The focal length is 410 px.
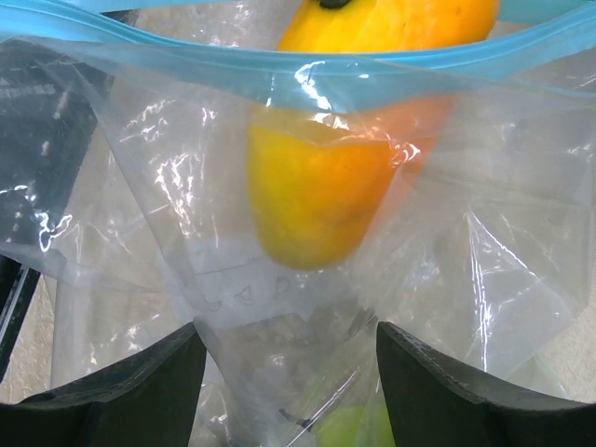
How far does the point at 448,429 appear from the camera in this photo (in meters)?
0.078

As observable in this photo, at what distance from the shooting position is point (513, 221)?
183 millimetres

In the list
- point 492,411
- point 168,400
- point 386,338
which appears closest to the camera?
point 492,411

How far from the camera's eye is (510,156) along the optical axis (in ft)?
0.607

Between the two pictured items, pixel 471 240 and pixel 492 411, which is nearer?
pixel 492 411

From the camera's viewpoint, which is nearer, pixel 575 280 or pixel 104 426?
pixel 104 426

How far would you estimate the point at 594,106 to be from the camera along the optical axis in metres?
0.187

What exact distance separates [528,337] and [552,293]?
0.075 ft

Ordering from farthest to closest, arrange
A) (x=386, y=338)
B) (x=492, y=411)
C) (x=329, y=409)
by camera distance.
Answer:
(x=329, y=409)
(x=386, y=338)
(x=492, y=411)

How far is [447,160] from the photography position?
18.3cm

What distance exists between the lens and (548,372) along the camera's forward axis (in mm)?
181

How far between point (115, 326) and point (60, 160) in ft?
0.264

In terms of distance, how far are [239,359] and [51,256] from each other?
0.324 ft

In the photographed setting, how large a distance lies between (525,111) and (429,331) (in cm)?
11.0

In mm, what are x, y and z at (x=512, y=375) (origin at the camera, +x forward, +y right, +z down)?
(181, 97, 69)

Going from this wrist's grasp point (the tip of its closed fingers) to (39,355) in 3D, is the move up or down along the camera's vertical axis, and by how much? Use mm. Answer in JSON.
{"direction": "down", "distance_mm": 23}

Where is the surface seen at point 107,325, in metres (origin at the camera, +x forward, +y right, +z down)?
(0.181, -0.086, 0.046)

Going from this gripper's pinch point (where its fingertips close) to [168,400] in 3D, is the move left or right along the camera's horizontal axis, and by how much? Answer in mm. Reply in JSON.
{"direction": "left", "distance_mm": 29}

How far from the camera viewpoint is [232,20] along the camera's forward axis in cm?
19.2

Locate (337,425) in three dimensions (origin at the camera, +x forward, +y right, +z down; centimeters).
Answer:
(16.6, 1.6, 8.3)

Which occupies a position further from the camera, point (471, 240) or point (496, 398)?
point (471, 240)

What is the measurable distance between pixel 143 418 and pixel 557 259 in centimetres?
18.2

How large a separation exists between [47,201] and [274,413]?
0.457 ft

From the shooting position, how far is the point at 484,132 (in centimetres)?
18.4

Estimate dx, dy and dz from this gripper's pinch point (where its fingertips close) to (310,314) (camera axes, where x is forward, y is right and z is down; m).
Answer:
(0.027, 0.008, 0.001)

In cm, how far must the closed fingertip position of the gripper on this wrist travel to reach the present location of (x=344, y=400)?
4.7

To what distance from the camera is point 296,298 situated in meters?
0.173
